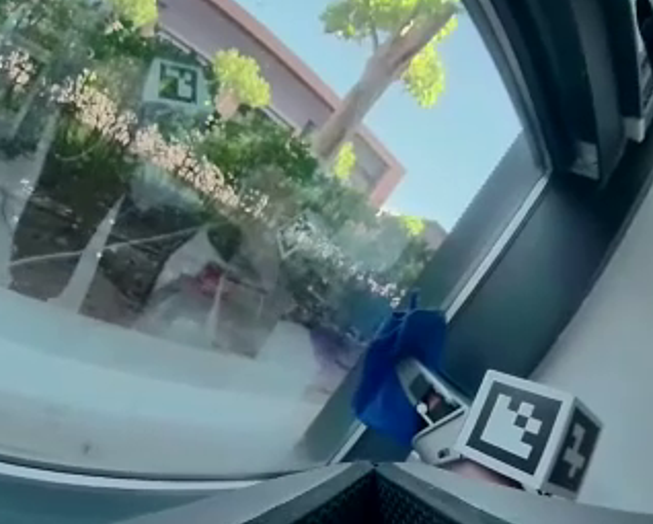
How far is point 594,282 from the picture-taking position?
0.31 m

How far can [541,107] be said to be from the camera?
0.962ft

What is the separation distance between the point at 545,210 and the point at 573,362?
0.678 ft

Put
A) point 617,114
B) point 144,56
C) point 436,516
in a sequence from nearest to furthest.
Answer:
point 436,516 → point 144,56 → point 617,114

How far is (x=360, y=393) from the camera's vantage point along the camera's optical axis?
31.2 centimetres

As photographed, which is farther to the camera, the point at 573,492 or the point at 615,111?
the point at 615,111

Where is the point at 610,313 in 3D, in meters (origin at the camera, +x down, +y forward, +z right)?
(0.051, 0.288, 0.349)

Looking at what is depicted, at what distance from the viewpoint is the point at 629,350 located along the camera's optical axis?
0.26 meters

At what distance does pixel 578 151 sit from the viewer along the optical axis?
0.33m

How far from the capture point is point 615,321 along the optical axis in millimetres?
281

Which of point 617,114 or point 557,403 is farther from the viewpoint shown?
point 617,114

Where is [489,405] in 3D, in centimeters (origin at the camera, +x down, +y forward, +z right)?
(9.7, 17.9, 11.1)

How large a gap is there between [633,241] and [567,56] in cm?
25.3

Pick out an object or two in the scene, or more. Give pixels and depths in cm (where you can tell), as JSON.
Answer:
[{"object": "cloth", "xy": [387, 372], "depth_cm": 30.5}, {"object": "glass", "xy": [11, 159]}]

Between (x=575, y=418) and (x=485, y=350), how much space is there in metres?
0.23

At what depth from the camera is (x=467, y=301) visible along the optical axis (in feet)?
1.30

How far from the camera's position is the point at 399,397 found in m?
0.28

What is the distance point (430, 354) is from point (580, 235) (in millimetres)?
258
